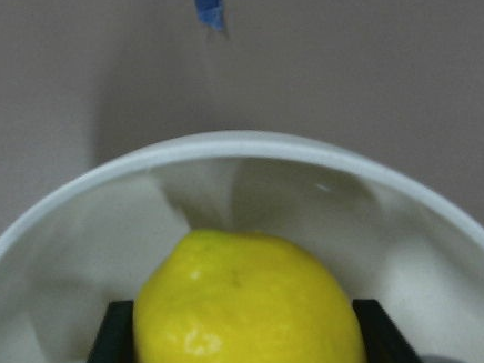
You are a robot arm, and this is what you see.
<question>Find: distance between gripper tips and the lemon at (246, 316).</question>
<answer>Measured at the fingertips, my distance to the lemon at (246, 316) is 31 millimeters.</answer>
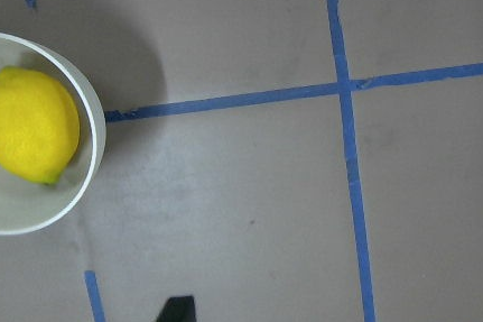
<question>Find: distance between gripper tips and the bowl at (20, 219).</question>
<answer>Measured at the fingertips, my distance to the bowl at (20, 219) is 338 millimeters.</answer>
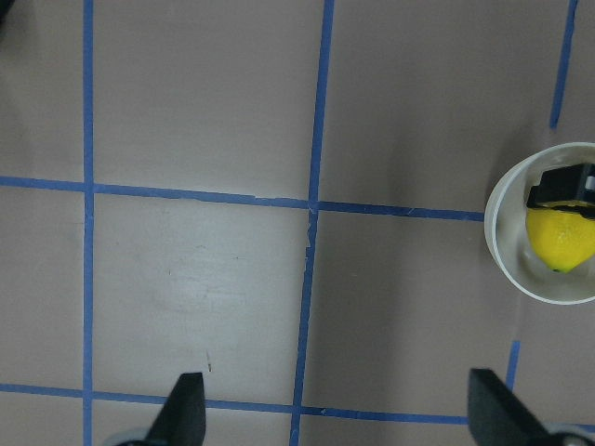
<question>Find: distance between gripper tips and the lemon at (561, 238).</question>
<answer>Measured at the fingertips, my distance to the lemon at (561, 238) is 336 millimeters.</answer>
